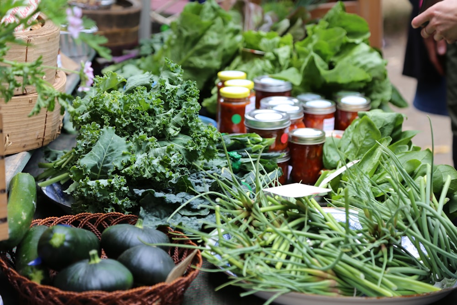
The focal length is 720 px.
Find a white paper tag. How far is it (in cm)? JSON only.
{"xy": [296, 190], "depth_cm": 111.8}
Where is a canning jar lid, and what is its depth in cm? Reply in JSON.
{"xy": [267, 119], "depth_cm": 142.5}
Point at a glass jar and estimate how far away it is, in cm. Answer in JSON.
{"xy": [306, 154], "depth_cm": 144.5}
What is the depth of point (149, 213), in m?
1.183
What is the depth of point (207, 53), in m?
1.954
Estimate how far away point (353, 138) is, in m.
1.443
